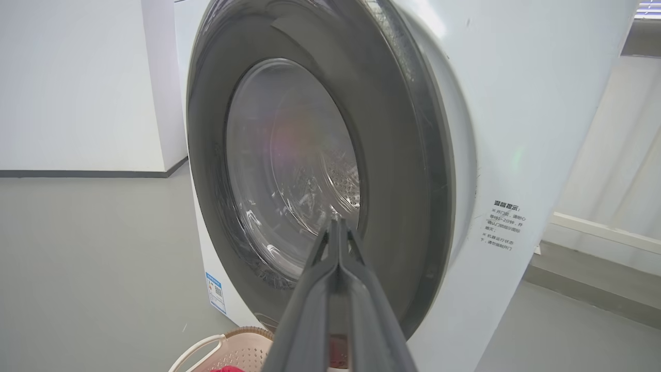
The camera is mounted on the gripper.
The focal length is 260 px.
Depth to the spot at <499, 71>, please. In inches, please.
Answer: 8.4 inches
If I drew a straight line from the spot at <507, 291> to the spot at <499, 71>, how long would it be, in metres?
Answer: 0.216 metres
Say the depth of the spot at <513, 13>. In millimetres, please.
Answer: 196 millimetres
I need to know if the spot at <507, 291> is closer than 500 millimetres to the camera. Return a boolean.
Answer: true
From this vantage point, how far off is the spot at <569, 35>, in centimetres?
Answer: 18.0 centimetres
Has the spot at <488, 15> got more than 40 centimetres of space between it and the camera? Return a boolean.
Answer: false
